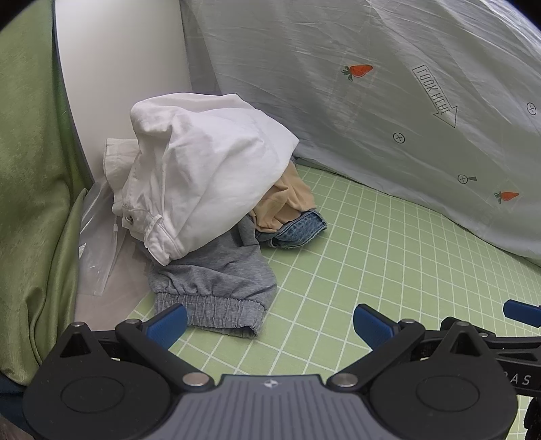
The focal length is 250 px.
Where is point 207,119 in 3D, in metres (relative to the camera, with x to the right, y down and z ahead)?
(-0.088, -0.174, 0.309)

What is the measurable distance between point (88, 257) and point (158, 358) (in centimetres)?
41.4

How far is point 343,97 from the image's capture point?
19.30 inches

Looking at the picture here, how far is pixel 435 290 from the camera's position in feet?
1.223

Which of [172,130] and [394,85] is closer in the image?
[172,130]

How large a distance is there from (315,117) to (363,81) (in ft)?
0.523

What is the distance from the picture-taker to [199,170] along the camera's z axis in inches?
11.31

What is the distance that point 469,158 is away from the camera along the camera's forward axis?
0.409 metres

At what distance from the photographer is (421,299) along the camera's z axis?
0.359 meters

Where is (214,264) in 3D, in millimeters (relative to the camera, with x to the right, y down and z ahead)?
(-76, 26, 336)

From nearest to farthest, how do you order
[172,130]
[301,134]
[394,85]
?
[172,130]
[394,85]
[301,134]

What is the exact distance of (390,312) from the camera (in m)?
0.340

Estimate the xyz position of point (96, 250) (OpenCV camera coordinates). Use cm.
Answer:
(-31.2, 1.0, 37.4)

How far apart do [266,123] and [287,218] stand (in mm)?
179

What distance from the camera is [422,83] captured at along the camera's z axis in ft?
1.189

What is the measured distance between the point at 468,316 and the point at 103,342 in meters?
0.494

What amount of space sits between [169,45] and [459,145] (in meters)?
0.756

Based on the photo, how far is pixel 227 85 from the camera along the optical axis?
556mm

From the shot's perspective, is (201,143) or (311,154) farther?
(311,154)

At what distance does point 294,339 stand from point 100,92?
593 mm

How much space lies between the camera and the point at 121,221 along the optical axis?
406 mm

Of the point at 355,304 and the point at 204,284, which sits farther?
the point at 355,304

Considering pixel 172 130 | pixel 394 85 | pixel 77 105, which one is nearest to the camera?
pixel 172 130
